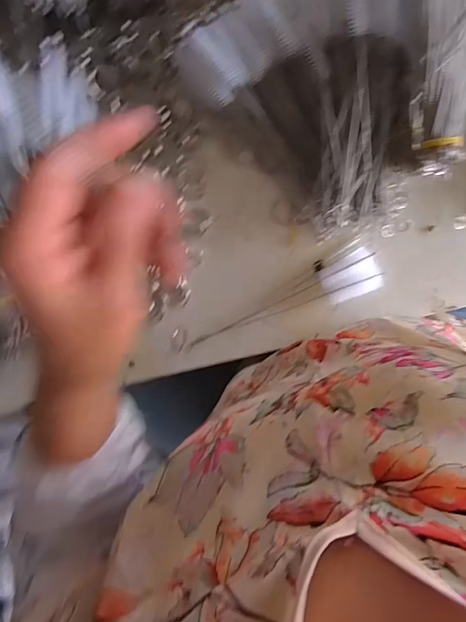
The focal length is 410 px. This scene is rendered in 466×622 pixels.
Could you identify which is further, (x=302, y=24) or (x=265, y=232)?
(x=265, y=232)

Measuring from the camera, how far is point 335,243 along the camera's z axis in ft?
1.229

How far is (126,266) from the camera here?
0.194 m

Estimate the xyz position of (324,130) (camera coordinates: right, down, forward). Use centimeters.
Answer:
(7.7, -15.1, 32.6)

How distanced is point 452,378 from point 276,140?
256 mm

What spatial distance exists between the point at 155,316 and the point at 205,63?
0.756 feet

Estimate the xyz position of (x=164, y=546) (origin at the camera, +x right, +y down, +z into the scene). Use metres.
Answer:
(-0.036, 0.129, 0.238)

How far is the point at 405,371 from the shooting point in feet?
0.739

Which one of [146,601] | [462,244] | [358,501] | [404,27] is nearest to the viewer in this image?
[358,501]

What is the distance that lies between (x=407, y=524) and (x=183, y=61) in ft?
1.250

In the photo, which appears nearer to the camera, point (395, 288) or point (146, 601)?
point (146, 601)

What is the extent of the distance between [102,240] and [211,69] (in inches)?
9.21

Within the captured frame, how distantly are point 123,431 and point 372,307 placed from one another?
23.9 cm

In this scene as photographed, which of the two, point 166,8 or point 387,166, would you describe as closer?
point 387,166

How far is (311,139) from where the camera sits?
34.6 cm

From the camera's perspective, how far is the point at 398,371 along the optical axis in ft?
0.745

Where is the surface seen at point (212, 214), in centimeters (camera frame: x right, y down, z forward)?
(-1.6, -9.1, 38.8)

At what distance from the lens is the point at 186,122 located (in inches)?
15.14

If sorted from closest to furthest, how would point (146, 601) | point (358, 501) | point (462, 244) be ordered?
1. point (358, 501)
2. point (146, 601)
3. point (462, 244)

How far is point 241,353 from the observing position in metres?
0.420

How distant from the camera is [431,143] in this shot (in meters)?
0.303

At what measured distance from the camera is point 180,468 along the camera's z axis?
0.267m

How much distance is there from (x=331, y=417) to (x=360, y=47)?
27.6 centimetres
